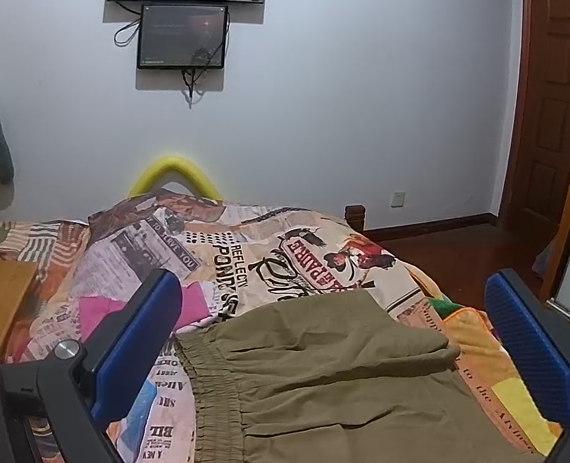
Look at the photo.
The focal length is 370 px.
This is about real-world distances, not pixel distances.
Going straight from the spot at pixel (269, 297) to the spot at pixel (493, 103) covers 220cm.
Between the spot at pixel (436, 34) and the spot at pixel (549, 280), the lens is nearest to the spot at pixel (549, 280).
Seen from the camera, the spot at pixel (526, 244) lies further off than the spot at pixel (204, 6) by about 73cm.
The extra depth of the spot at pixel (493, 103) over the spot at pixel (269, 297) is 137cm.
The spot at pixel (136, 223) sits 91cm from the camera.
From the spot at pixel (136, 223) to the spot at pixel (436, 34) it is 188cm.
